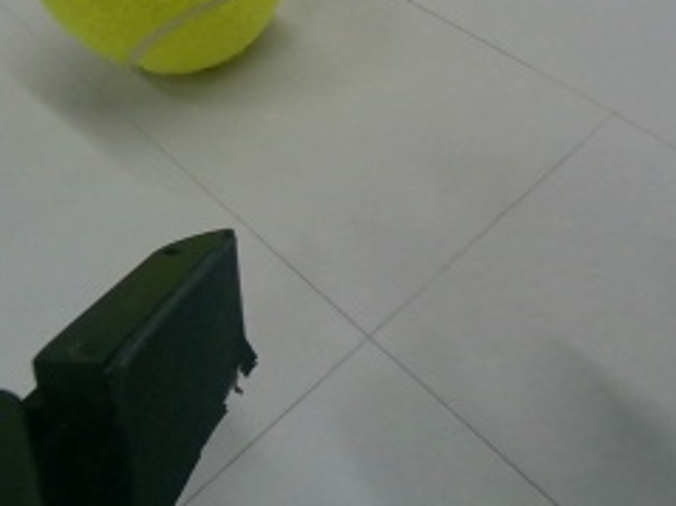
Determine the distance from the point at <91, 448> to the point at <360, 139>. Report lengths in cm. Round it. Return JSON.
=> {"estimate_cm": 11}
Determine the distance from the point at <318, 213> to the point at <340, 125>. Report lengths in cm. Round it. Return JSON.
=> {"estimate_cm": 3}
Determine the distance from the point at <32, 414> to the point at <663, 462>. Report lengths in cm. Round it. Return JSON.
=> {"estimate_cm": 10}
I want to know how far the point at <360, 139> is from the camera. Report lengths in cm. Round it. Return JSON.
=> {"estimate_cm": 17}
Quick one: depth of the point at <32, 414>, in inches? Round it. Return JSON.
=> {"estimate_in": 3}
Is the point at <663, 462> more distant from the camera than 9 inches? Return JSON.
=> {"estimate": false}
